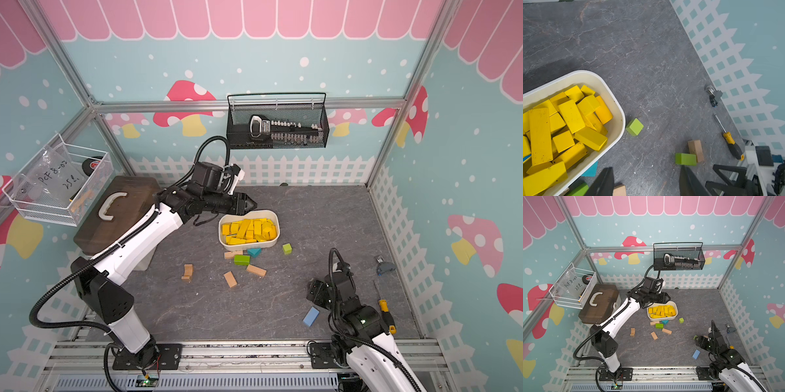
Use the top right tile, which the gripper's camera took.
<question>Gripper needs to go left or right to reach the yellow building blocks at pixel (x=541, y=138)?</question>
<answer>left</answer>
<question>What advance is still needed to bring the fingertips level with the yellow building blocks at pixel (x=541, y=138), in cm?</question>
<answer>13.7cm</answer>
